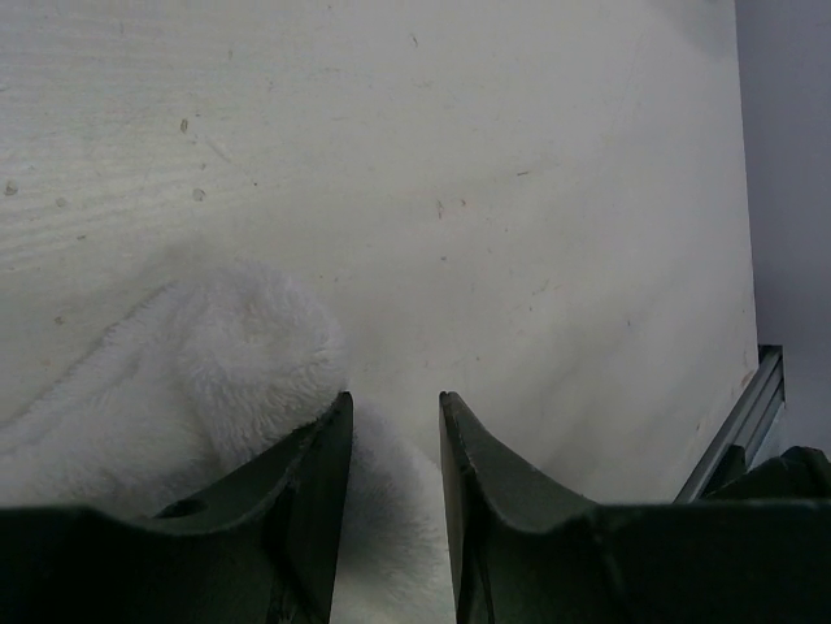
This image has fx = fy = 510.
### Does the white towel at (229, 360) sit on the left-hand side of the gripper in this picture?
yes

